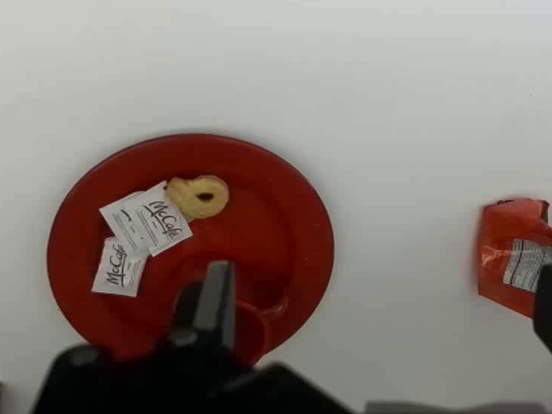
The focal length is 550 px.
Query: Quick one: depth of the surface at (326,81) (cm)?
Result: ~47.1 centimeters.
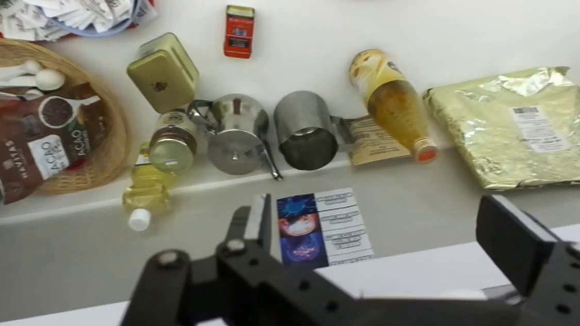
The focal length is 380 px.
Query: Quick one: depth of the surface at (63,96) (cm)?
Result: ~60.7 centimeters.
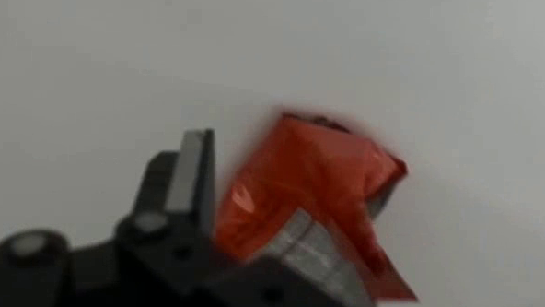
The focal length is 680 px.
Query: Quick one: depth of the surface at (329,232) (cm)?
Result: ~27.8 centimeters.
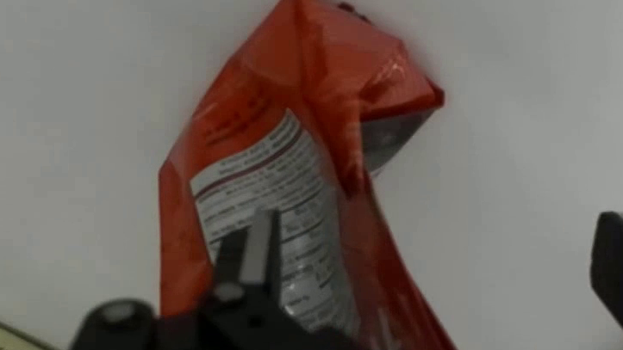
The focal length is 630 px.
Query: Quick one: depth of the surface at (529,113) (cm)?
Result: ~23.0 centimeters.
